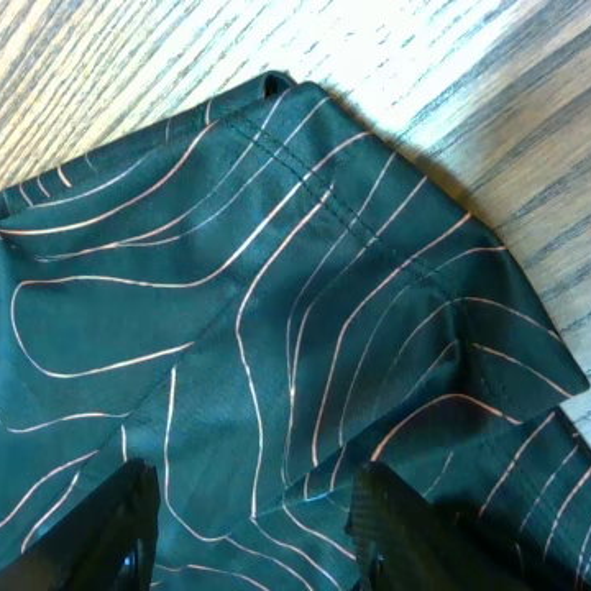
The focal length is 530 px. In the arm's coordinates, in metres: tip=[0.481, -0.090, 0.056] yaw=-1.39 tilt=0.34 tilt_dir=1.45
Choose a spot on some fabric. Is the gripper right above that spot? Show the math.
Fabric: at (230, 309)
Where the gripper would land: (317, 362)
Gap right in the image ≈ -0.025 m
Gap up in the image ≈ 0.011 m
Image right, in the arm's axes = (cos(yaw), sin(yaw)) = (cos(-1.39), sin(-1.39)) = (0.180, -0.984)
Image up, in the arm's axes = (-sin(yaw), cos(yaw)) = (0.984, 0.180)
Move = gap right × image right + gap up × image up = -0.025 × (0.180, -0.984) + 0.011 × (0.984, 0.180) = (0.006, 0.027) m
New position = tip + move = (0.481, -0.090) + (0.006, 0.027) = (0.487, -0.063) m
Distance to move = √(0.006² + 0.027²) = 0.028 m
Lined up (within 0.02 m)? 0.028 ≥ 0.02, so no
